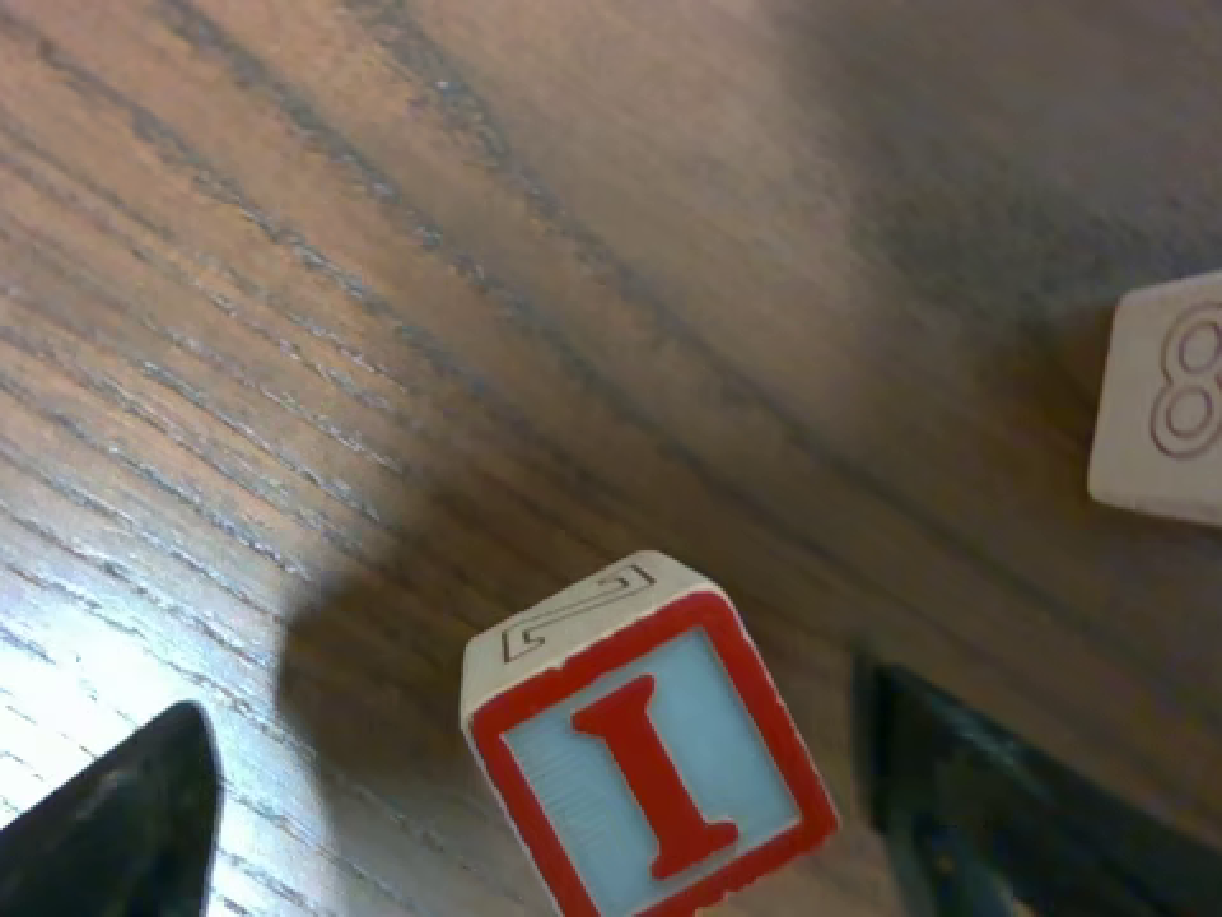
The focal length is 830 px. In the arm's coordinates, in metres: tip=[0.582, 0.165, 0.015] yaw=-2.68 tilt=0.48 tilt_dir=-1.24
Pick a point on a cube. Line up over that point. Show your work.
Cube: pixel (635, 739)
Going straight down, the gripper lands at: (515, 758)
Gap right in the picture ≈ 0.011 m
Gap up in the picture ≈ 0.006 m
Picture right, in the arm's axes = (cos(yaw), sin(yaw)) = (cos(-2.68), sin(-2.68)) = (-0.895, -0.445)
Picture up, in the arm's axes = (-sin(yaw), cos(yaw)) = (0.445, -0.895)
Move = gap right × picture right + gap up × picture up = 0.011 × (-0.895, -0.445) + 0.006 × (0.445, -0.895) = (-0.007, -0.010) m
Target = tip + move = (0.582, 0.165) + (-0.007, -0.010) = (0.575, 0.155) m
Length of the move = √((-0.007)² + (-0.010)²) = 0.012 m
Lined up before the move (within 0.02 m)? 0.012 < 0.02, so yes
